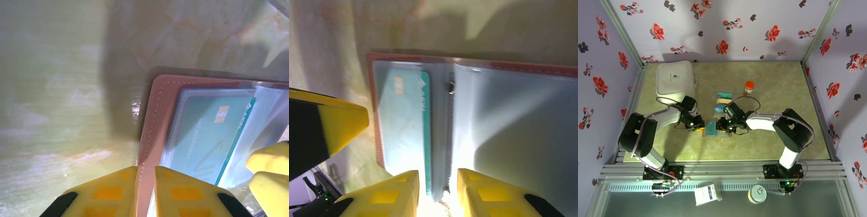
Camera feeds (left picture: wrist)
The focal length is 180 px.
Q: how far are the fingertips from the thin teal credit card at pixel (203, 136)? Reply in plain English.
My estimate: 1.5 in.
